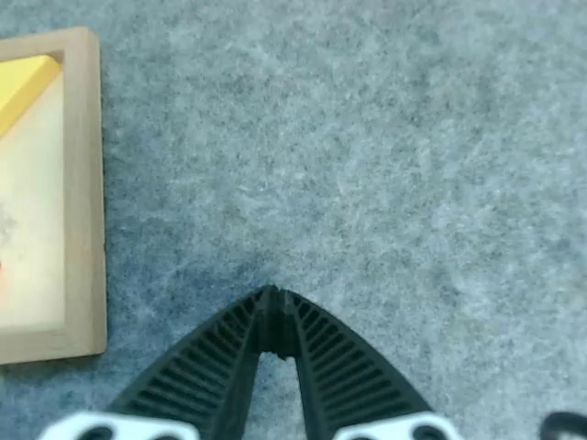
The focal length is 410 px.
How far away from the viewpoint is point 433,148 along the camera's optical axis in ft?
0.475

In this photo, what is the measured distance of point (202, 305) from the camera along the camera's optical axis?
14.2 cm

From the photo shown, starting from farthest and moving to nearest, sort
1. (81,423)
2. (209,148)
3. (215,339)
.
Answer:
(209,148) > (215,339) > (81,423)

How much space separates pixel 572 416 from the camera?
12.4 centimetres

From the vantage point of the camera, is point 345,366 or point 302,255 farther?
point 302,255

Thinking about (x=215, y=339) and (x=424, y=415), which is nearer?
(x=424, y=415)

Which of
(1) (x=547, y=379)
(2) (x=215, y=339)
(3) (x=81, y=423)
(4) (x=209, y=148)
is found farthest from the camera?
(4) (x=209, y=148)

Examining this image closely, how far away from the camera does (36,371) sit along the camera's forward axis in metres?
0.141

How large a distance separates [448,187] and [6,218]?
15.9cm

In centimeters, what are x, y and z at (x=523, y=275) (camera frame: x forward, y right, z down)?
(13.4, 7.1, 1.8)

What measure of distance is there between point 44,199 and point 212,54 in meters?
0.082

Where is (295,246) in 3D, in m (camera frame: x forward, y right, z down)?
(0.143, -0.003, 0.009)

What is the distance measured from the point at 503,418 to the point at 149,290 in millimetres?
121

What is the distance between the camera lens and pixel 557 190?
0.138 metres

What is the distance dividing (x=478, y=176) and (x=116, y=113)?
13.4 cm

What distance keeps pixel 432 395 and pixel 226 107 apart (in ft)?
0.400

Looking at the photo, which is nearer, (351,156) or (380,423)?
(380,423)

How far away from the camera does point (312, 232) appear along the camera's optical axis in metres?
0.143

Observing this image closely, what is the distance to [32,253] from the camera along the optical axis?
5.86 inches

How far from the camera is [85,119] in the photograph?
150 millimetres

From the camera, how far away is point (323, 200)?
0.145 metres

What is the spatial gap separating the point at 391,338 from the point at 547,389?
0.160 feet

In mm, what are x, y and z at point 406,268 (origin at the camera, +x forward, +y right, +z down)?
(138, 34, 16)
